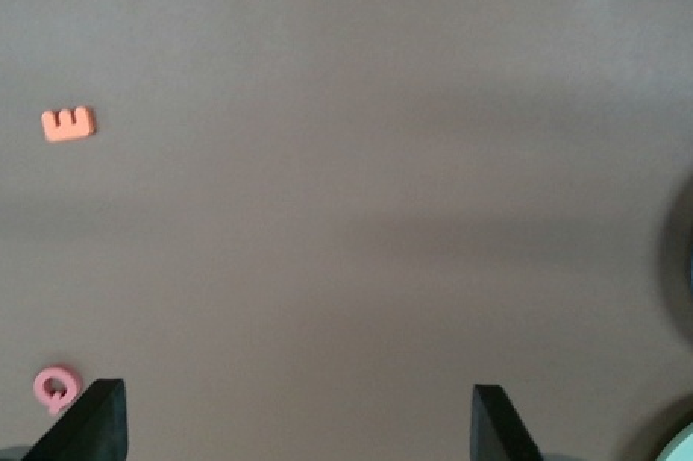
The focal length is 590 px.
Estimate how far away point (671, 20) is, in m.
0.40
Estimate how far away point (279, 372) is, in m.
0.45
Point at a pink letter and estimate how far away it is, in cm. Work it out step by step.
Pixel: (59, 388)
Endpoints: (41, 403), (73, 370)
Apparent size = sqrt((73 - 41)^2 + (403 - 370)^2) = 46 px
Real size ≈ 3.7 cm
Depth = focal length * real size / apparent size = 590 * 3.7 / 46 = 47.5 cm
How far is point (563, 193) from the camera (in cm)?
42.3
